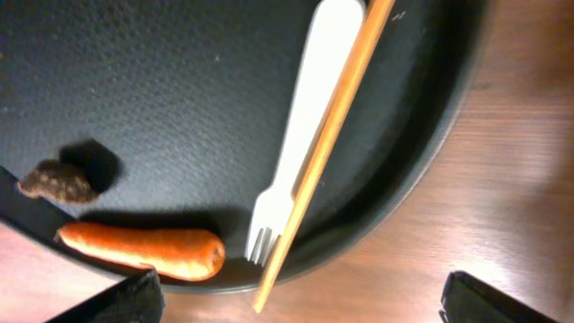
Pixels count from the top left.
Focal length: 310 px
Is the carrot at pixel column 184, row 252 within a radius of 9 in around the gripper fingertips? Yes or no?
Yes.
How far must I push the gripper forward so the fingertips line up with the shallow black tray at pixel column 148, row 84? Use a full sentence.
Along the gripper's pointing direction, the shallow black tray at pixel column 148, row 84 lies ahead of the fingertips by 10.9 cm.
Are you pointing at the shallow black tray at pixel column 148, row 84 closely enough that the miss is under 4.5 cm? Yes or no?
No.
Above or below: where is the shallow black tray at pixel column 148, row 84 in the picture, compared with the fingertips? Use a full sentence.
The shallow black tray at pixel column 148, row 84 appears above the fingertips in the picture.
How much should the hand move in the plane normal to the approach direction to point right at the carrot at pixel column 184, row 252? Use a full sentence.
The in-plane displacement from the gripper axis to the carrot at pixel column 184, row 252 amounts to 7.4 cm left and 5.3 cm down.
